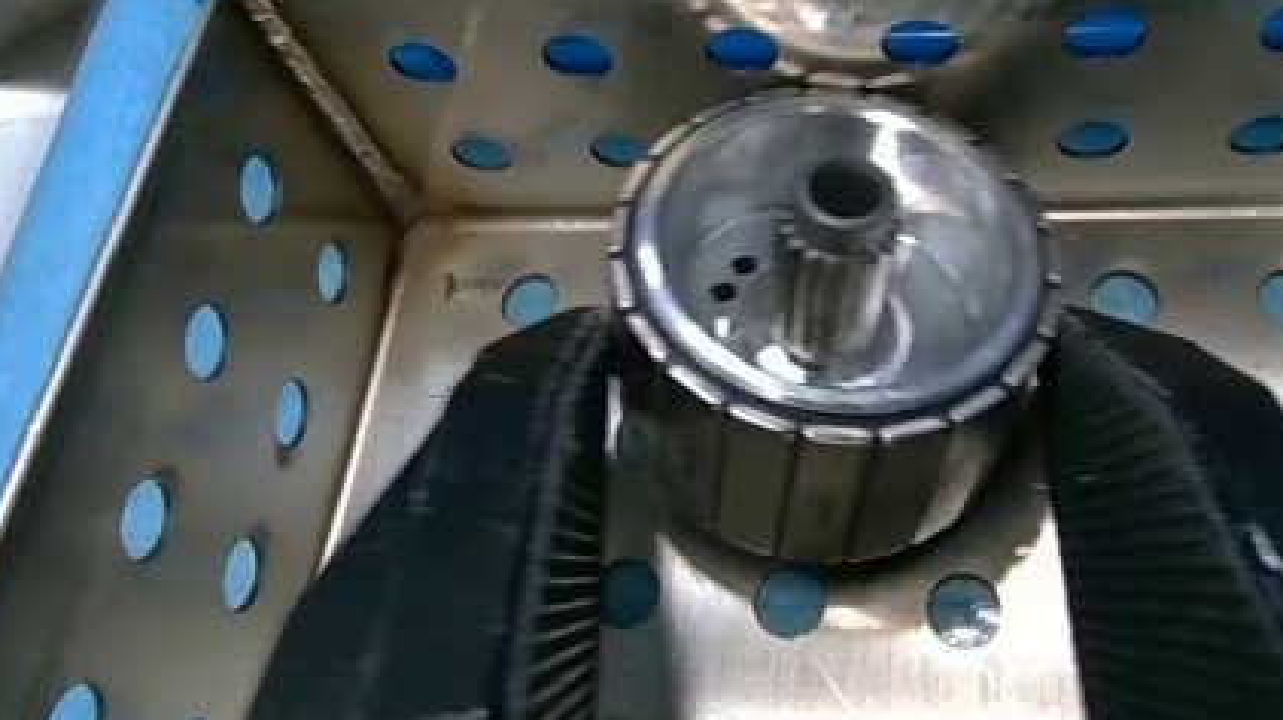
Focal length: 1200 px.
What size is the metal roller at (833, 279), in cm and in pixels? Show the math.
Real size ~ 3.9 cm
Endpoints: (833, 92), (833, 560)
Apparent size = 560 - 92 = 468 px
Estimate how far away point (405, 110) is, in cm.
11.7
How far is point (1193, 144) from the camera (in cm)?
10.9
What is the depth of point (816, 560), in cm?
10.0
